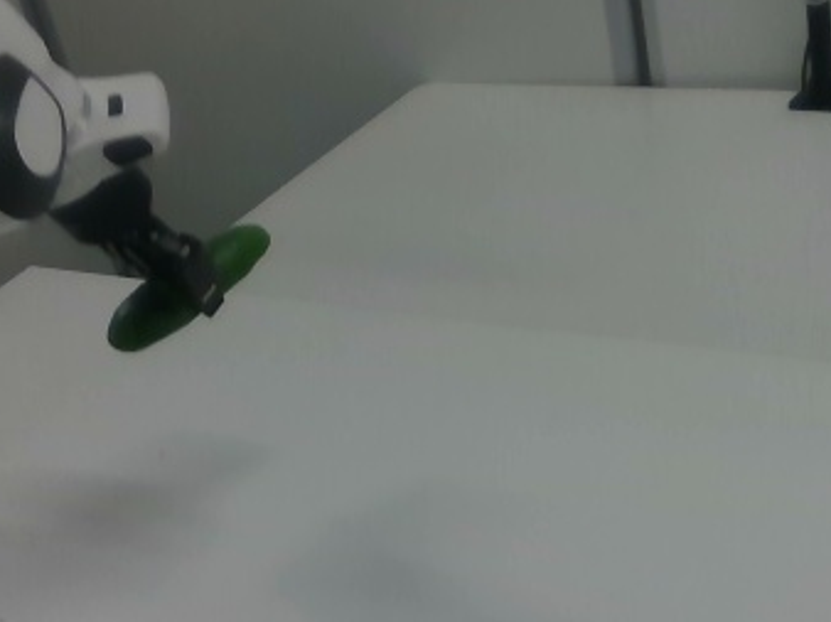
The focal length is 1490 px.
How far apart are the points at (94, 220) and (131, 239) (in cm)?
4.9
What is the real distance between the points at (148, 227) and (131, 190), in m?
0.034
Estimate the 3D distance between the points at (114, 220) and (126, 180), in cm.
3.1
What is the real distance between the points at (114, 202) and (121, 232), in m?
0.027
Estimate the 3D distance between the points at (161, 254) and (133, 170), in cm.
7.2
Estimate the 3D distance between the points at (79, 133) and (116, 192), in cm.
6.2
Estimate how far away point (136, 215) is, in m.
1.120
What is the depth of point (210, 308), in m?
1.217
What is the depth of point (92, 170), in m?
1.062
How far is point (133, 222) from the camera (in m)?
1.122
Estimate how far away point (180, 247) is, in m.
1.135
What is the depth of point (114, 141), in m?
1.051
